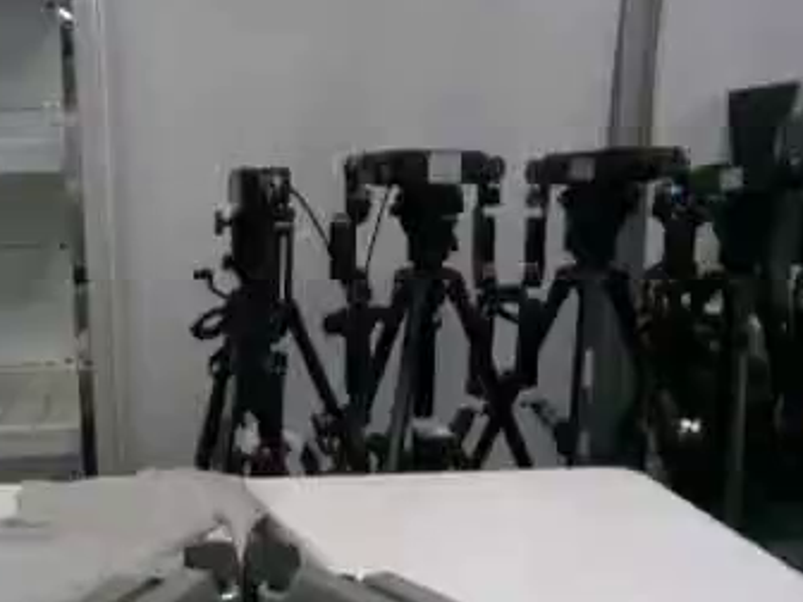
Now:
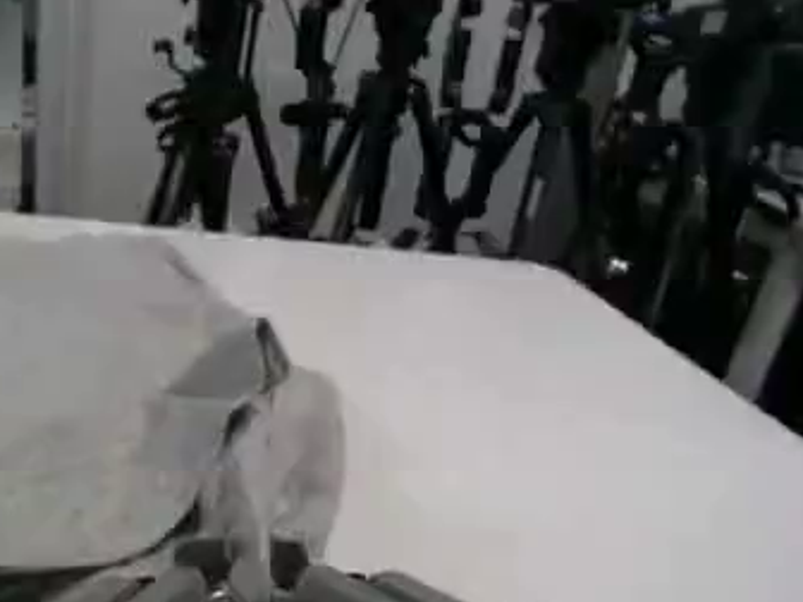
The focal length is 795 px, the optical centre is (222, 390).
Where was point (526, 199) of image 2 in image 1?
[579, 369]
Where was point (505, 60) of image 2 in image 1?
[531, 236]
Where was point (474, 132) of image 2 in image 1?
[513, 308]
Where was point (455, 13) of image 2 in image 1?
[475, 203]
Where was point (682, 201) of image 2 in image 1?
[739, 350]
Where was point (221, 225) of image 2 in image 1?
[277, 439]
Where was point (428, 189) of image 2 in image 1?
[478, 369]
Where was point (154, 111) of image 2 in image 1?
[198, 330]
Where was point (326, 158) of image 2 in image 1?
[371, 355]
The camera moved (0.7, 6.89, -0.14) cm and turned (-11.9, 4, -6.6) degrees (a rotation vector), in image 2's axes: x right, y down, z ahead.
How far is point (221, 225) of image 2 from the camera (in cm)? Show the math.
Same point in image 1: (277, 439)
Lens distortion: small
Without the rotation = (277, 439) rotated by (11.9, -4, 6.6) degrees = (225, 276)
Shift in y = 276 - 225 = 51 px
Pixels from centre = 276 - 390 = -114 px
Depth = (focal length × move down - pixels from centre × move ahead) / shift = (795 × 6.89 - (-114) × (-0.14)) / 51 = (5477.55 - 15.96) / 51 = 5461.59 / 51 = 107.1 cm
